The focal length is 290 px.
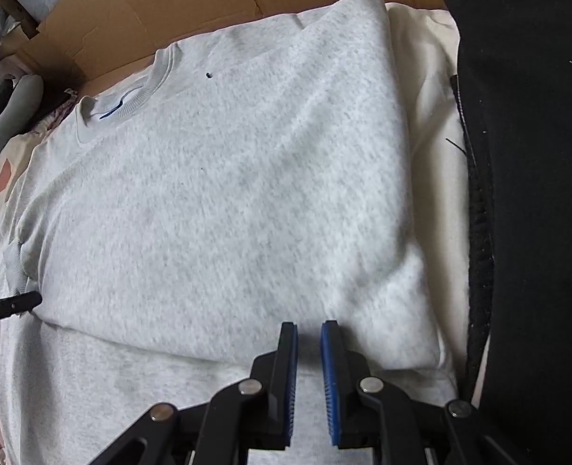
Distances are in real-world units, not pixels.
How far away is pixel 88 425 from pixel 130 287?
12.2 cm

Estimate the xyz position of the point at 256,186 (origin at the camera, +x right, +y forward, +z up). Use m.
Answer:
(-0.016, 0.155, 0.025)

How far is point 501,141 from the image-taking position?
8.8cm

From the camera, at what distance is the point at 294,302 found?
129 millimetres

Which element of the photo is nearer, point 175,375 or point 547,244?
point 547,244

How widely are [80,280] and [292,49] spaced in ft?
0.83

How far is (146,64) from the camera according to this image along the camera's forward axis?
38.6 cm

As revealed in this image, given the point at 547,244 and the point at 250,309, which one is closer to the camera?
the point at 547,244

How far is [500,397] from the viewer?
6.2 centimetres

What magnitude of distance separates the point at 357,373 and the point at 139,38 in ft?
1.78

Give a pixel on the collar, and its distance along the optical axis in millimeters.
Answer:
(128, 99), 288 millimeters

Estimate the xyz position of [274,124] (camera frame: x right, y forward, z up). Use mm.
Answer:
(-7, 169, 66)

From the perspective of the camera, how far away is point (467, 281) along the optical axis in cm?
11.1

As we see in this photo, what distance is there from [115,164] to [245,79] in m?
0.14

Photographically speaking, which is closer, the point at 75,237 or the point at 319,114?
the point at 319,114

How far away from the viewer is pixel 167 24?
325mm

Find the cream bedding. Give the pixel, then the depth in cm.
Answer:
(428, 90), 14.9 cm

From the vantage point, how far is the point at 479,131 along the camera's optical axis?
0.11m

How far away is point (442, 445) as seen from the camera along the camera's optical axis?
0.173 ft
